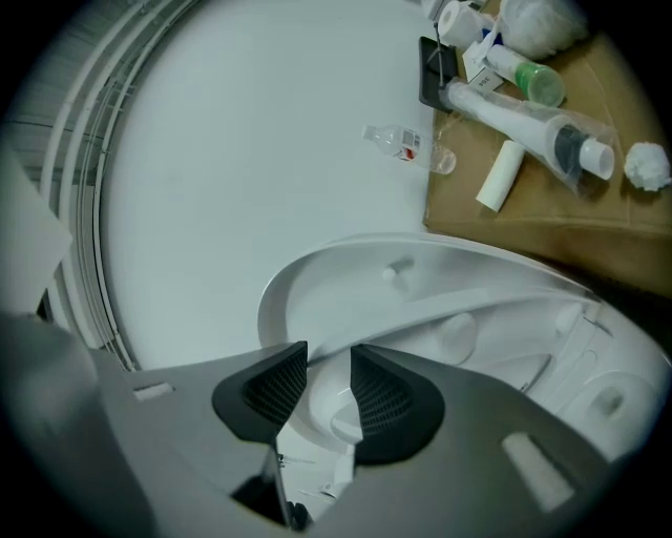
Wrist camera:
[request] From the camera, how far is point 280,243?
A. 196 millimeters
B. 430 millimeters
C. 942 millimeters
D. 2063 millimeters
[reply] B
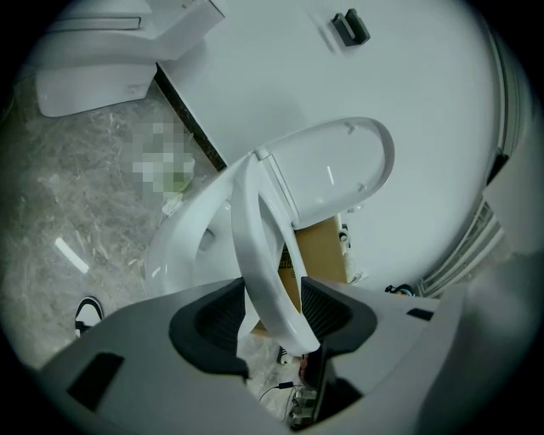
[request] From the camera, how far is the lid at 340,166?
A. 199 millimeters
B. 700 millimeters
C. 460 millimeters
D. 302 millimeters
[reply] C
